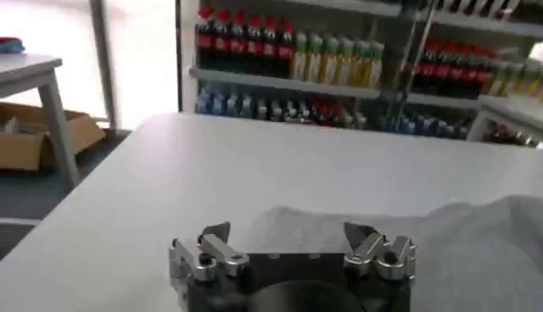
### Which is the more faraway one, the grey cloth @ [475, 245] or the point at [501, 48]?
the point at [501, 48]

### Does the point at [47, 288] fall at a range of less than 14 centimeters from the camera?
no

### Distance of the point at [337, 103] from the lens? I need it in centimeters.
148.6 centimeters

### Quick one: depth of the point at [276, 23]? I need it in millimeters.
1278 millimeters

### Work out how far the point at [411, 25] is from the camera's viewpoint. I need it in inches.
44.6 inches

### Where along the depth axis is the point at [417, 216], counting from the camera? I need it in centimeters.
35.3 centimeters

